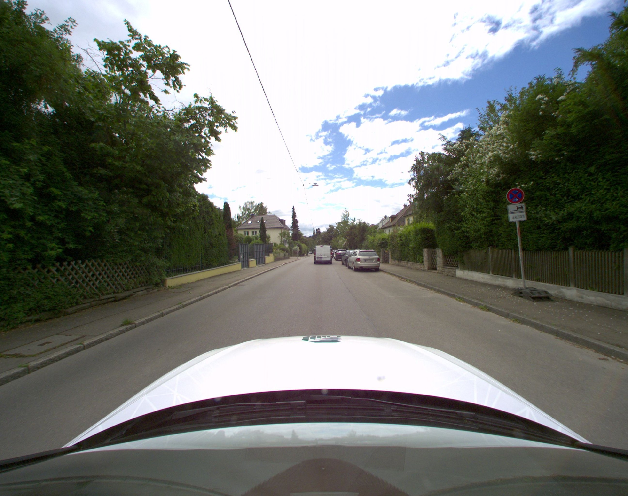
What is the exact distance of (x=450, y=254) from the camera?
1091 centimetres

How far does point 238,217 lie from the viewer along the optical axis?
253ft

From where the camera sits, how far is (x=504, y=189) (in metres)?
7.68

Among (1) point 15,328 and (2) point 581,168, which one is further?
(2) point 581,168

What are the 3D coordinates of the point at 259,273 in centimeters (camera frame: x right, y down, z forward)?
(-384, 172, 1523)

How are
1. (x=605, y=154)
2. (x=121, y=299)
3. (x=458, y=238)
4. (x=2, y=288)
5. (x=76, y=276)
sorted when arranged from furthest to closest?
(x=458, y=238) > (x=121, y=299) > (x=76, y=276) > (x=605, y=154) > (x=2, y=288)

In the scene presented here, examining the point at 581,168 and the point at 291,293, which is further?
the point at 291,293

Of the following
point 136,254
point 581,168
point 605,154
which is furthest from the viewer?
point 136,254

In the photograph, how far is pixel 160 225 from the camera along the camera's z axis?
8.05 m

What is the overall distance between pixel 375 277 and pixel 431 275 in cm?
261

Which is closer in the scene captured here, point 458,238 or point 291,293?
point 291,293

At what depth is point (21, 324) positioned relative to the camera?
462cm

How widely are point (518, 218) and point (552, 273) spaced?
162 cm

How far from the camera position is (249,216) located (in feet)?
262

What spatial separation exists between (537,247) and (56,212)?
38.8ft

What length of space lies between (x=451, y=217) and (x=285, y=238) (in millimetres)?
49461

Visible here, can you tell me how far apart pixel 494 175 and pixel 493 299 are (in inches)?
163

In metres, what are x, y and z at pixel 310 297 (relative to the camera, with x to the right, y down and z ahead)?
(-0.23, 1.57, 7.38)

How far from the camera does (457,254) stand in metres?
10.3

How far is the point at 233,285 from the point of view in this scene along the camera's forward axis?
35.0ft

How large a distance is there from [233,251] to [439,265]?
13054 mm

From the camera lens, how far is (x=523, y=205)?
6265 millimetres

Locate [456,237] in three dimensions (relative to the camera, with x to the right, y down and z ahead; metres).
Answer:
(5.71, -0.38, 9.74)
